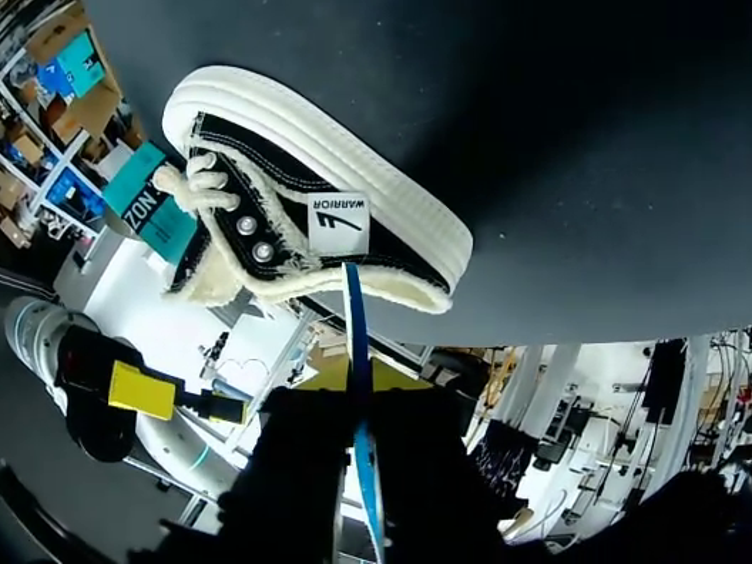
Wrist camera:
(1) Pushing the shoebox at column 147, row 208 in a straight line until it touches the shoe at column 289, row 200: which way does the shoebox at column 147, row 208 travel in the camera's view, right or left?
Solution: right
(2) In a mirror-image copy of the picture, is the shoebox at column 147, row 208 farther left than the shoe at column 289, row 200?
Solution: no
